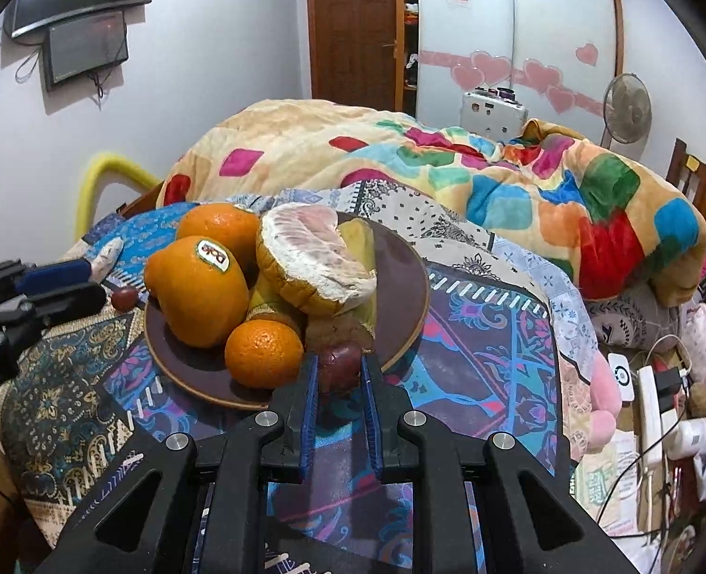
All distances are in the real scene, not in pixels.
Query: Could you work out the distance between pixel (397, 436) and pixel (204, 129)? No need to be exact.
Result: 1.86 metres.
Query: What's the camera's distance to pixel (333, 242)? No need to be exact.
Result: 0.16 metres.
Query: Find the depth of pixel (253, 178). No need to be exact.
Result: 0.50 metres.
Query: Which object lies further away from the lens, pixel (348, 103) or pixel (413, 62)?
Result: Pixel (348, 103).
Query: 0.038 metres — is pixel (397, 436) closer than that to the camera? Reply YES or NO.
Result: NO.
Query: Can you tell if pixel (204, 129) is closer to the camera than pixel (367, 340)? Reply YES or NO.
Result: NO.
Query: From pixel (413, 62), how far is pixel (253, 178)? No need to be exact.
Result: 1.73 metres.
Query: Measure the straight-line distance from pixel (348, 103) to pixel (367, 340). No need to be exact.
Result: 2.72 metres.
